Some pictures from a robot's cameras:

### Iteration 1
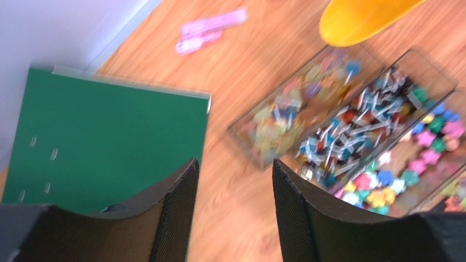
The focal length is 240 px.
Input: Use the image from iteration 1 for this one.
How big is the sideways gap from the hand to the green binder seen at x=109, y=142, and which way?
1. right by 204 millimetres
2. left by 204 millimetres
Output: 2

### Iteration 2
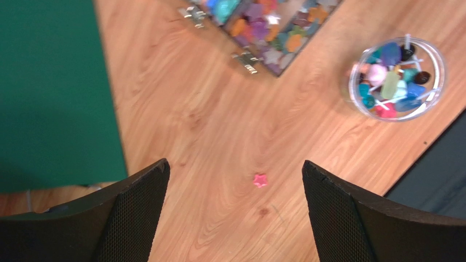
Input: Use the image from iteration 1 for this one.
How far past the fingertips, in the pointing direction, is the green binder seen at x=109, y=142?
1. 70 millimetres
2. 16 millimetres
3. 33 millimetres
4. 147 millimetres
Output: 4
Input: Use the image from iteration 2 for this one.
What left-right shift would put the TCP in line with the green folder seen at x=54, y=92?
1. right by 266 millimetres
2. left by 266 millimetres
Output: 2
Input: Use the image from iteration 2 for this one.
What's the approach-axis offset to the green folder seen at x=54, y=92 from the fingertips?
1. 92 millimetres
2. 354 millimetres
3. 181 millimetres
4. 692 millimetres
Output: 3
